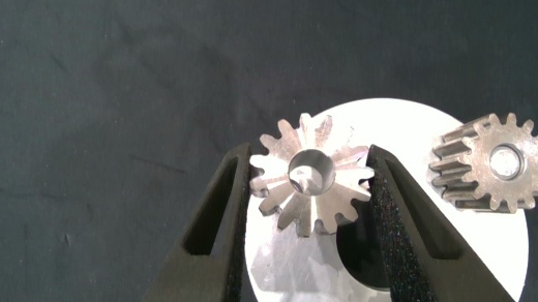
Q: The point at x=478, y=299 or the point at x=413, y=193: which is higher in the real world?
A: the point at x=478, y=299
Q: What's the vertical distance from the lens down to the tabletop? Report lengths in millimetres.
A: about 170 millimeters
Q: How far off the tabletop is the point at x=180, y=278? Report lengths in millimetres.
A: about 97 millimeters
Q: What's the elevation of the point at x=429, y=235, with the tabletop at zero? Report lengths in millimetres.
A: about 82 millimeters
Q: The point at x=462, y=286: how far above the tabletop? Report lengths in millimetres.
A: about 99 millimeters
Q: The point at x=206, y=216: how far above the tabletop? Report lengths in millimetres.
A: about 79 millimeters
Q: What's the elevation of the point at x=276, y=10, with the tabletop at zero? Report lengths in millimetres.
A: about 0 millimeters
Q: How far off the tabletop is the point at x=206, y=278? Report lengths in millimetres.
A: about 98 millimeters
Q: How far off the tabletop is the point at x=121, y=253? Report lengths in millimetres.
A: about 0 millimeters
